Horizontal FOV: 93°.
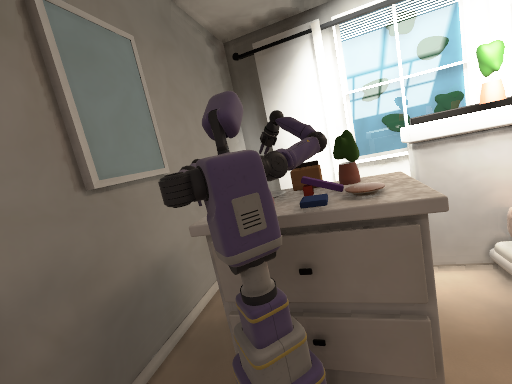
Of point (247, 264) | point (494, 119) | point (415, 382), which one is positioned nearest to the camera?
point (247, 264)

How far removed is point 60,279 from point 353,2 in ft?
12.671

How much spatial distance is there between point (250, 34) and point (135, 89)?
235.3 centimetres

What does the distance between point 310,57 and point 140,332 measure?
326.7 centimetres

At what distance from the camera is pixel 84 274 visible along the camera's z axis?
4.130 ft

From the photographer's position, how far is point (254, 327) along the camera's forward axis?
73.2cm

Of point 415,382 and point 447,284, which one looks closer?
point 415,382

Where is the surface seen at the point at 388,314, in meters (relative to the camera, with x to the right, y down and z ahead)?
(0.576, 0.532, 1.059)

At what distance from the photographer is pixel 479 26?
2648mm

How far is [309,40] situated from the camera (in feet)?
9.796

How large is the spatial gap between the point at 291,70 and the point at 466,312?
293.5 centimetres

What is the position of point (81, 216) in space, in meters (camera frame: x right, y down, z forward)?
(-0.922, 0.129, 1.288)

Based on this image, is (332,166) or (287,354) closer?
(287,354)

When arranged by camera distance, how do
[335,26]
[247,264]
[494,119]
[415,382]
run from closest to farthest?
[247,264] < [415,382] < [494,119] < [335,26]

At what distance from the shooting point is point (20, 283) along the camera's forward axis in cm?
101.5

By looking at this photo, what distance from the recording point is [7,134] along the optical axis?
104.7 cm

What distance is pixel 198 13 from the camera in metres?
2.699

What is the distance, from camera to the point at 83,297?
1238 mm

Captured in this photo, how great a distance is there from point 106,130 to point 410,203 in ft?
5.244

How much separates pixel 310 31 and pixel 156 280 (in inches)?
123.92

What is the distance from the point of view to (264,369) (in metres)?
0.714

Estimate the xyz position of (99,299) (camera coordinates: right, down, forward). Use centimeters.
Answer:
(-84.2, 57.9, 131.2)

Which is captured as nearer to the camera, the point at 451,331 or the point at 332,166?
the point at 451,331
